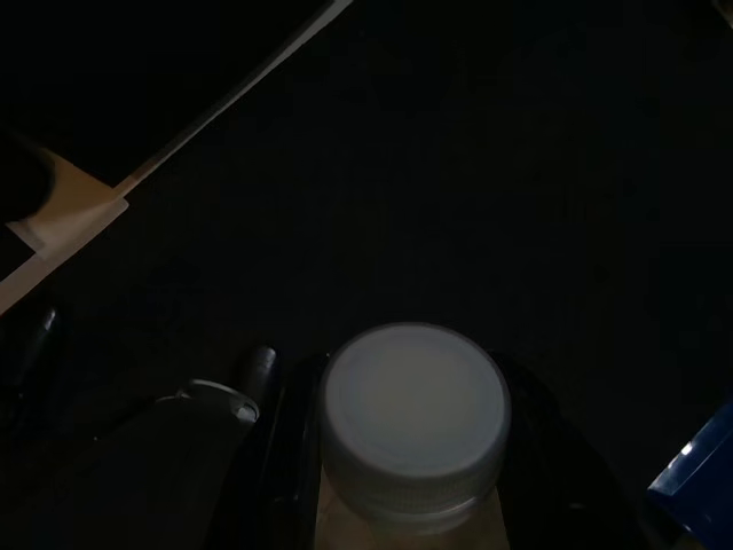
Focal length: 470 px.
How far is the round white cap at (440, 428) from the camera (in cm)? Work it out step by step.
True size ~ 3.1 cm
Edge pixels: (321, 428), (509, 428)
Size in pixels = 509 - 321 = 188 px
Distance = focal length * true size / size in pixels = 470 * 3.1 / 188 = 7.8 cm
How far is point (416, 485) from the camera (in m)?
0.071
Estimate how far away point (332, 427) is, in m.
0.076
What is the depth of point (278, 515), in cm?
6.3
